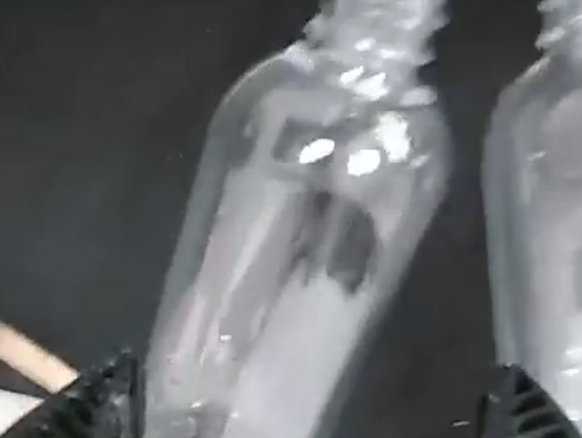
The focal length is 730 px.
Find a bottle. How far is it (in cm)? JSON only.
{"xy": [319, 190], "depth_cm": 14.8}
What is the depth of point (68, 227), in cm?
16.1
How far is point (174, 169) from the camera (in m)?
0.153
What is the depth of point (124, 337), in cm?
17.5
